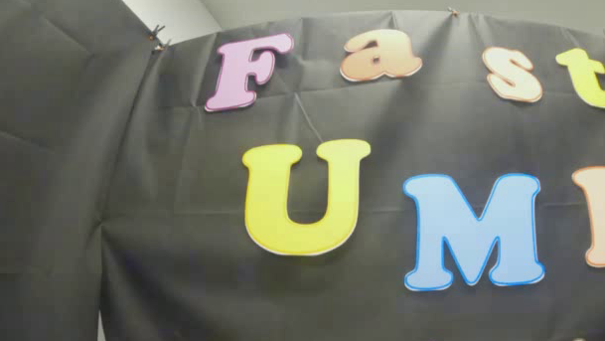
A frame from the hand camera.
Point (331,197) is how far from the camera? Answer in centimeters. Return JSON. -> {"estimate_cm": 80.0}
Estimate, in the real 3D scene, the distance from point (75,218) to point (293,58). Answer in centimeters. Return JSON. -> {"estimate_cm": 94.5}
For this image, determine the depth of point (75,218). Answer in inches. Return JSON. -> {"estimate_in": 31.9}
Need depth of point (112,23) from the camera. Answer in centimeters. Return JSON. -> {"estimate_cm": 107.7}
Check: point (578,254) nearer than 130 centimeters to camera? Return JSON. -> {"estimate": true}
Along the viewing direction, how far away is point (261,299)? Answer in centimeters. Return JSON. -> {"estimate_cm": 74.1}
